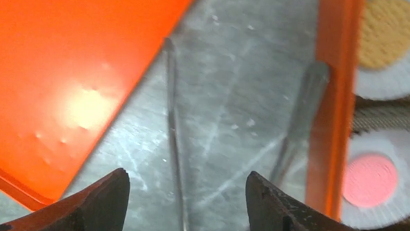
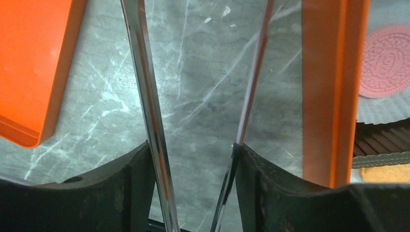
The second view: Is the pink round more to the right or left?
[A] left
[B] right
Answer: [B]
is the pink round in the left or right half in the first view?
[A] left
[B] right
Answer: [B]
